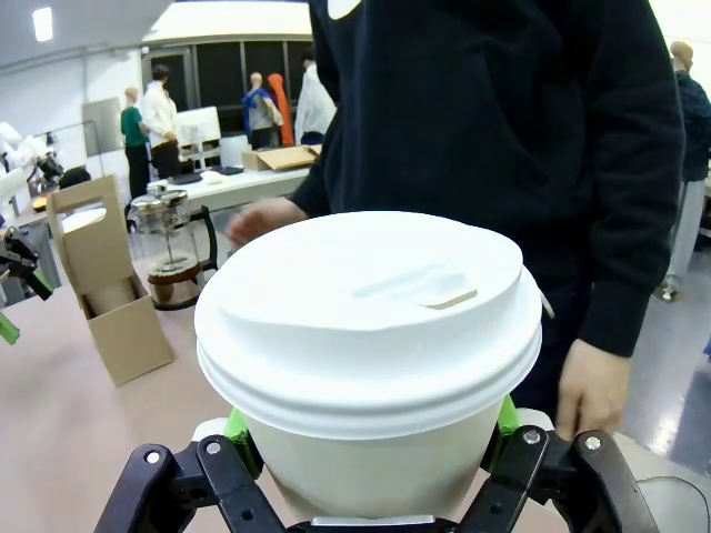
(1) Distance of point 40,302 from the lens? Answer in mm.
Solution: 626 mm.
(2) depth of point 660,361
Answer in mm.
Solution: 1650 mm.
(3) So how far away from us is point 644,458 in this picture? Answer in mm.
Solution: 1081 mm.
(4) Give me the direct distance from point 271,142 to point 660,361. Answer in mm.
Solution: 5126 mm.
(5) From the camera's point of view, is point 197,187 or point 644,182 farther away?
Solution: Point 197,187.
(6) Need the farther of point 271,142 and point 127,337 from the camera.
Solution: Point 271,142.
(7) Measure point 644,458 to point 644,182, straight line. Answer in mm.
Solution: 1362 mm.
